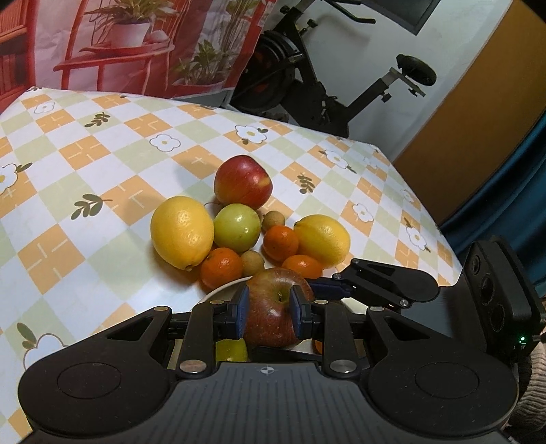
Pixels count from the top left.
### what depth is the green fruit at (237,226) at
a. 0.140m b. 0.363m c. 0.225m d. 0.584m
c

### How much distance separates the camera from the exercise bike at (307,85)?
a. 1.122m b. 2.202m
a

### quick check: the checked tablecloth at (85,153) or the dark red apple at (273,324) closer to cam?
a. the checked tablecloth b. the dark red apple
b

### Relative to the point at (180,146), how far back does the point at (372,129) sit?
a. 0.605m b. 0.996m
b

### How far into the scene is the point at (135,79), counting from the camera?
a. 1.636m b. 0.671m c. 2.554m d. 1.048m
b

